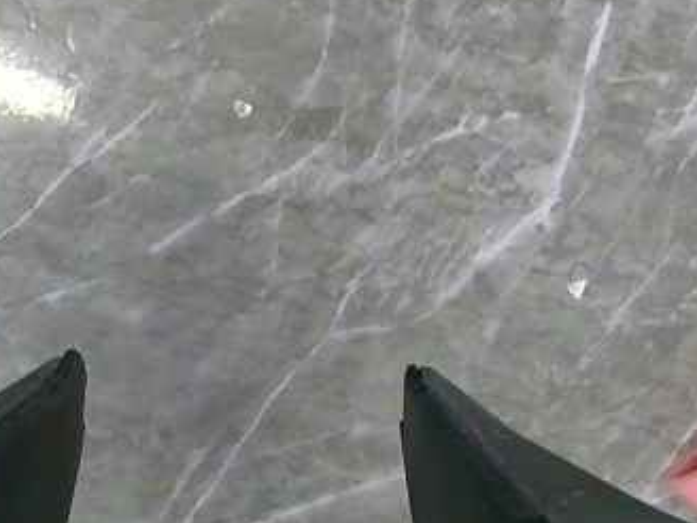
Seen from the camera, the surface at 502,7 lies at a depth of 36.2 cm.
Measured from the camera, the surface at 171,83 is 31.6 cm away.
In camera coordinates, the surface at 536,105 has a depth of 37.4 cm.
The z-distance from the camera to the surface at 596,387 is 40.6 cm.
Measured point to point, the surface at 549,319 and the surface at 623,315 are 4.1 cm apart.
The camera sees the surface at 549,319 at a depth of 39.2 cm.
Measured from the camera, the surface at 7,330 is 30.6 cm away.
